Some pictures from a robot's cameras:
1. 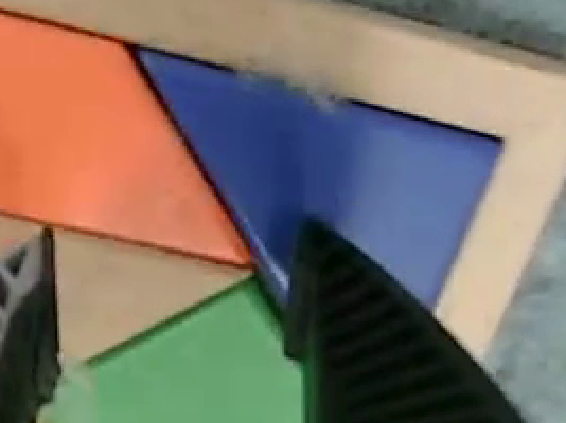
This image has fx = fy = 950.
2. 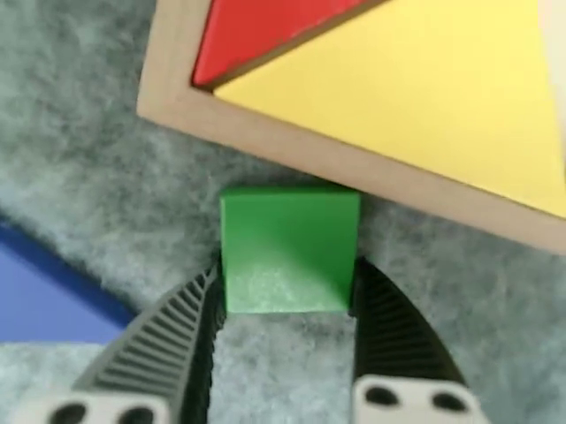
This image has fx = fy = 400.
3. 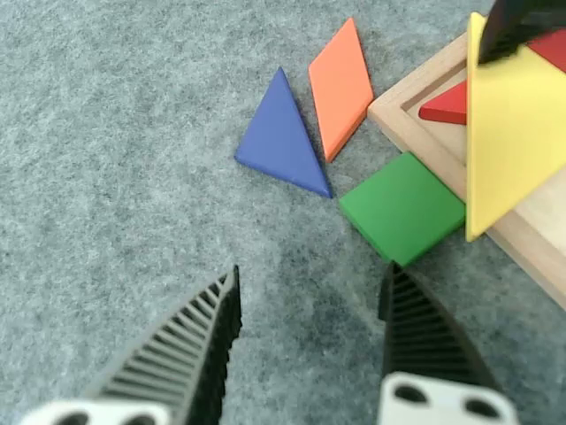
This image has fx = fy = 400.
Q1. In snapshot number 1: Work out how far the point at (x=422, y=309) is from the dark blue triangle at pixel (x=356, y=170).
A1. ~2.4cm.

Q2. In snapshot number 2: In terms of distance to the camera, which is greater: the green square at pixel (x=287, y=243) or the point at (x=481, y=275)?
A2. The point at (x=481, y=275).

